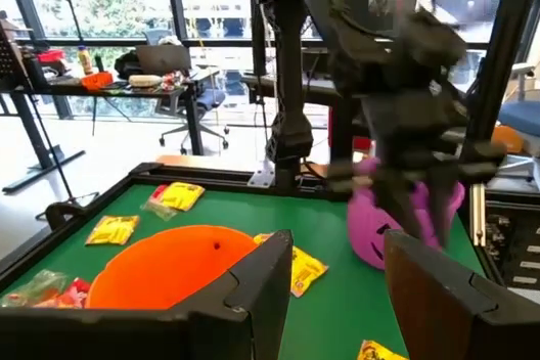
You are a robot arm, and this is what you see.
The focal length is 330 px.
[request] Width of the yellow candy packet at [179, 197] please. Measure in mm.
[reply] about 75 mm
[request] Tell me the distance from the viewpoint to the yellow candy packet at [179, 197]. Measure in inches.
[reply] about 27.3 in
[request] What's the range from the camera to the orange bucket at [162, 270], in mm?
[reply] about 391 mm
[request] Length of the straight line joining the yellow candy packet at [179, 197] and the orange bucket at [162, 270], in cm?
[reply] about 32.4 cm
